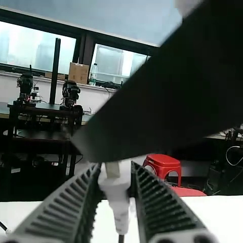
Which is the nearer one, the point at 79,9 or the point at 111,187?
the point at 111,187

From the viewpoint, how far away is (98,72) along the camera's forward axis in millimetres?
2243

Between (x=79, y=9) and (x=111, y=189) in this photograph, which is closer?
(x=111, y=189)

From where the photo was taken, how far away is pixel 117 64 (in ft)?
7.45

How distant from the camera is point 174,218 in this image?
0.281ft

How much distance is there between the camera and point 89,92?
2.08m

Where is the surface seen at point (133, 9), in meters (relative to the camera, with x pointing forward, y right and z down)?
(2.167, 0.117, -1.057)

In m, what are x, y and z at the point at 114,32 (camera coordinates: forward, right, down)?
(2.168, -0.070, -0.845)

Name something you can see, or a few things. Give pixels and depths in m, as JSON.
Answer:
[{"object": "white two-prong plug", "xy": [116, 195], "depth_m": 0.111}]

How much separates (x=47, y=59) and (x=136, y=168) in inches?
88.43

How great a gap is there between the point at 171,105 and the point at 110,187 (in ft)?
0.18

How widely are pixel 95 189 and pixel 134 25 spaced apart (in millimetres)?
2306

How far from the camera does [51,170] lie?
4.873 ft

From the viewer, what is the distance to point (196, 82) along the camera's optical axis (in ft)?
0.22

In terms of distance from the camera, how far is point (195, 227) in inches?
3.21

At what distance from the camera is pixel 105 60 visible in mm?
2235
